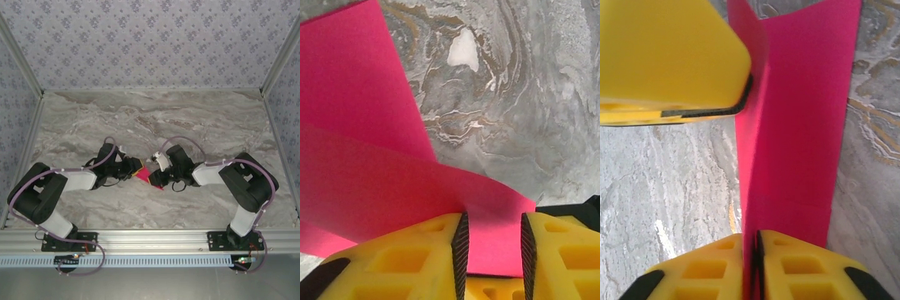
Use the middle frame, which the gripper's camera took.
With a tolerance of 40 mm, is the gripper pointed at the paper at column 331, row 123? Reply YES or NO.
NO

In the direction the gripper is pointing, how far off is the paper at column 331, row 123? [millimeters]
8

